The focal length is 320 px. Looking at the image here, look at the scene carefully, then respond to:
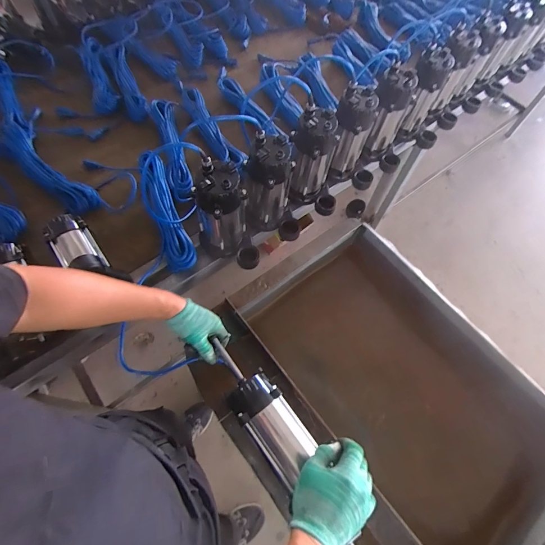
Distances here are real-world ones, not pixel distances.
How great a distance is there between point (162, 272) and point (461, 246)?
5.548 ft

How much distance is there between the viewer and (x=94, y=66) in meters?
0.989

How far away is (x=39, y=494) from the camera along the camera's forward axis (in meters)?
0.227

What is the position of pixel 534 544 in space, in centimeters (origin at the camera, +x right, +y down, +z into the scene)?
(47.9, 49.7, 58.8)

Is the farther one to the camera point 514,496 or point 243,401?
point 514,496

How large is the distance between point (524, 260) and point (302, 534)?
1.935 metres

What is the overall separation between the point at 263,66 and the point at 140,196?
61.6 centimetres

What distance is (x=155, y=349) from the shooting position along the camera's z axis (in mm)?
1437

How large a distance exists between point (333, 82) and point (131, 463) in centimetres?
119.5

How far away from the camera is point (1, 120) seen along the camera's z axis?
888mm

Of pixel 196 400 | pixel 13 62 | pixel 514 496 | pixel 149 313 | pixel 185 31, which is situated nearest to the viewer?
pixel 149 313

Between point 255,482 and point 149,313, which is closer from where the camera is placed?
point 149,313

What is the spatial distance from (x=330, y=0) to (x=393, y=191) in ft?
2.633

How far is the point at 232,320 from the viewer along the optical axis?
0.732 metres

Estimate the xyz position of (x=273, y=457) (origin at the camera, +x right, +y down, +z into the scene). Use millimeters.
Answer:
(2, 318, 552)

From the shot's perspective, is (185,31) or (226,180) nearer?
(226,180)

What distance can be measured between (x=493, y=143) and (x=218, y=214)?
2.352 meters

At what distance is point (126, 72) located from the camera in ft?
3.383

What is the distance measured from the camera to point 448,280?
1.747m

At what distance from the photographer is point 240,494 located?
1.240 meters

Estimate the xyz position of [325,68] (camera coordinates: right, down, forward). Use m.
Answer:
(0.174, -0.676, 1.067)

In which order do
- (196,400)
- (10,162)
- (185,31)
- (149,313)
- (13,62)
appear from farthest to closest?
(196,400), (185,31), (13,62), (10,162), (149,313)

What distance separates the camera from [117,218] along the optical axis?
898 mm
